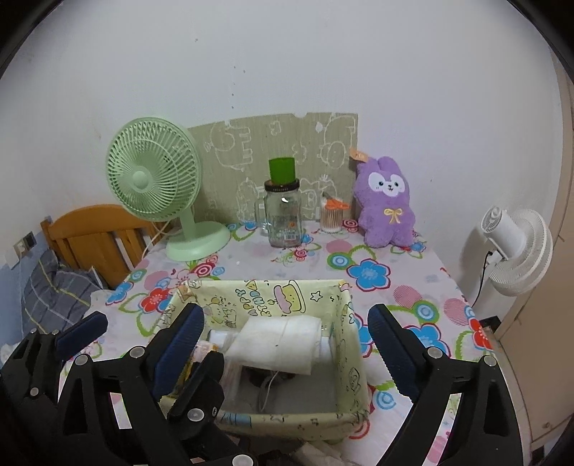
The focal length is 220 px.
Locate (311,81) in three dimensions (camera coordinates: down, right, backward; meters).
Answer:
(-0.381, 0.062, -0.409)

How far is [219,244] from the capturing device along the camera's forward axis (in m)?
0.497

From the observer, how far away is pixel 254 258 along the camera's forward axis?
45.6cm

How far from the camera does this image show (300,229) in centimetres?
46.0

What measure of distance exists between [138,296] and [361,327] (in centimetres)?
41.0

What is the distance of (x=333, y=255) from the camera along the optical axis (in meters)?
0.438

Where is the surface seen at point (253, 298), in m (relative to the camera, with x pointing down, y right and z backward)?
(0.060, -0.036, -0.245)

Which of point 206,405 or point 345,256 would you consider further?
point 345,256

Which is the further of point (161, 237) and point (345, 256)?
point (161, 237)

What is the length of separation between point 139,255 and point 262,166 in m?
0.538

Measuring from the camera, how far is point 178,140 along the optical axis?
309 millimetres

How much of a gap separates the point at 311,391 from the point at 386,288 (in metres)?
0.219

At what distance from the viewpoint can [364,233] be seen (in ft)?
1.661

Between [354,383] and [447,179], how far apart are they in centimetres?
62.0

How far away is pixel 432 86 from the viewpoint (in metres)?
0.363

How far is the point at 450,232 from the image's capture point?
0.576 m

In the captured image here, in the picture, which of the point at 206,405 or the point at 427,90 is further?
the point at 427,90
